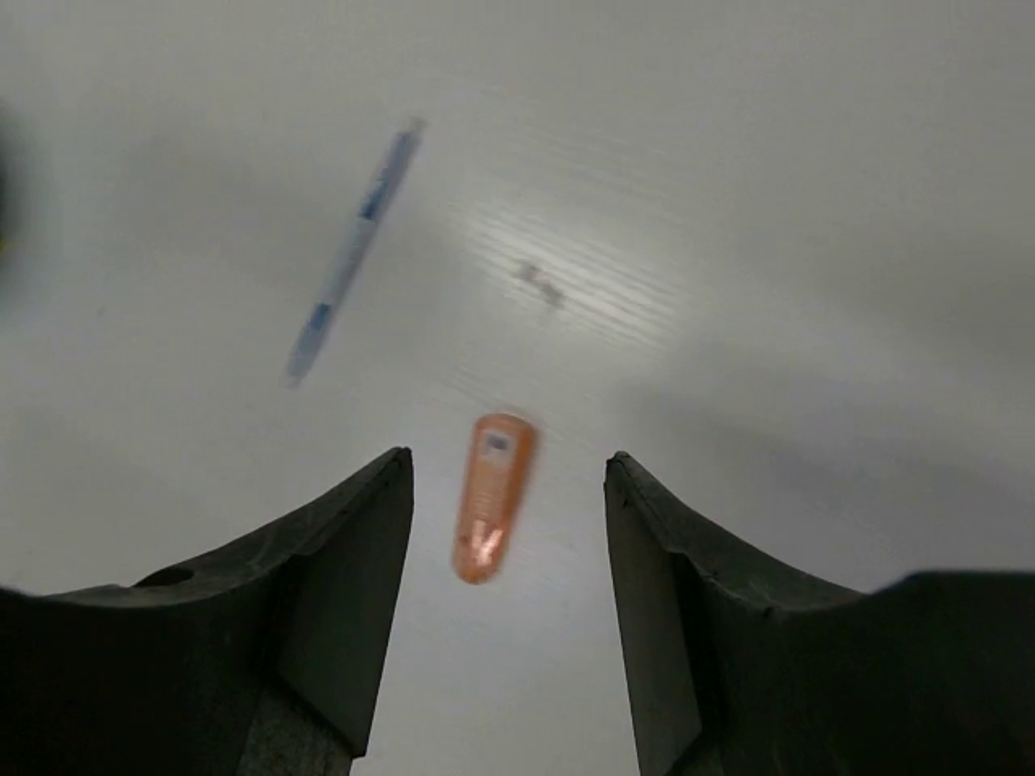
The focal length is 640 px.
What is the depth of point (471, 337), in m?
0.30
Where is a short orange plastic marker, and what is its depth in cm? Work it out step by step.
Position in the image: (492, 516)
Edge pixels: (473, 582), (510, 414)
Size in the image = sqrt((510 - 473)^2 + (582 - 414)^2) = 172 px
True size ≈ 8.6 cm
Distance from the camera = focal length * true size / size in the image = 640 * 8.6 / 172 = 32.0 cm
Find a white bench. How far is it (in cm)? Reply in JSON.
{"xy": [777, 210], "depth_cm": 25.7}
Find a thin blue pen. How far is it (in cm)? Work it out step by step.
Position in the image: (353, 253)
Edge pixels: (290, 381), (417, 118)
Size in the image = sqrt((417 - 290)^2 + (381 - 118)^2) = 292 px
True size ≈ 15.1 cm
Distance from the camera = focal length * true size / size in the image = 640 * 15.1 / 292 = 33.1 cm
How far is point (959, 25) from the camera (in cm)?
23.0
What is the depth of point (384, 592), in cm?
12.1
